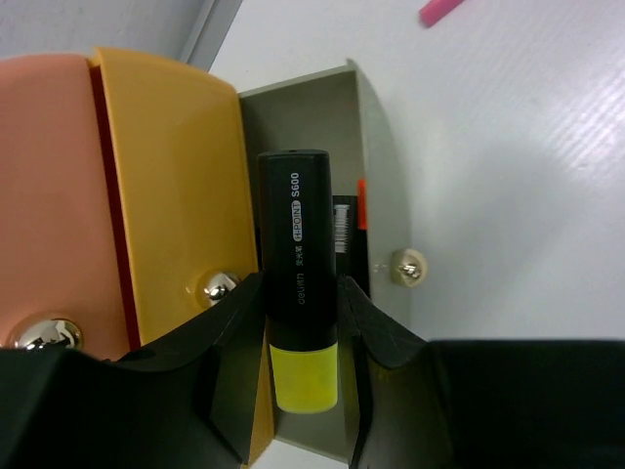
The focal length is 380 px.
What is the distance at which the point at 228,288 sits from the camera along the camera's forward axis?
0.606 ft

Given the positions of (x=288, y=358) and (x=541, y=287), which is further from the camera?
(x=541, y=287)

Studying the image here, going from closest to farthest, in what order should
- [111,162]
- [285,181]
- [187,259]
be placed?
[285,181], [111,162], [187,259]

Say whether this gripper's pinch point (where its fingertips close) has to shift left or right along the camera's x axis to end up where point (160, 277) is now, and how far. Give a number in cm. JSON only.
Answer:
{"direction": "left", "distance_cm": 6.2}

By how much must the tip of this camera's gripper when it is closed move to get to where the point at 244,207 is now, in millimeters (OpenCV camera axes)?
(-34, -34, 67)

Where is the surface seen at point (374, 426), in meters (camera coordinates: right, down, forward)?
(0.009, 0.030, 0.060)

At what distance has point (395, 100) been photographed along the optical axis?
26.8 cm

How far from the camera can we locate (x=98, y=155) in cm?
15.4

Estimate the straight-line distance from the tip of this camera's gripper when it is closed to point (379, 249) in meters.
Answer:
0.064

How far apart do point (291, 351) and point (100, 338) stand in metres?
0.081

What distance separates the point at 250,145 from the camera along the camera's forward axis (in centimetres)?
23.0

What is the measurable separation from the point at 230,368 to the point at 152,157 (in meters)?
0.121

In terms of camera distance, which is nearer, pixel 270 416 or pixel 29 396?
pixel 29 396

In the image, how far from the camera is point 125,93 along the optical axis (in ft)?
0.523

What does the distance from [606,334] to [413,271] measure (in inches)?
4.90

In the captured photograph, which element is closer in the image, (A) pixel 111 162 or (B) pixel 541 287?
(A) pixel 111 162

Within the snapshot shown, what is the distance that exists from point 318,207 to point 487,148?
0.166 meters

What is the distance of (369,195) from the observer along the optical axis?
7.34 inches

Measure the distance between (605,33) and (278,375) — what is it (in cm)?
24.4

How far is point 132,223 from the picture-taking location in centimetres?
15.9

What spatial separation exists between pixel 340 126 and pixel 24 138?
0.136m

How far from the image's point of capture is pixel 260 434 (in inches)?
8.83

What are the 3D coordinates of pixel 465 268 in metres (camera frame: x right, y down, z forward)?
(0.102, 0.023, 0.260)

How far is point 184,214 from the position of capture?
0.593ft

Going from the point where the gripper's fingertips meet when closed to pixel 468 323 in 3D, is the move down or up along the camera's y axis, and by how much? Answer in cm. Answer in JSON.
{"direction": "down", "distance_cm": 4.3}

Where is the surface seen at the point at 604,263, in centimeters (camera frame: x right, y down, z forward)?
(16.8, 1.6, 22.0)

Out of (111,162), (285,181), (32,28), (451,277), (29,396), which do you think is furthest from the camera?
(32,28)
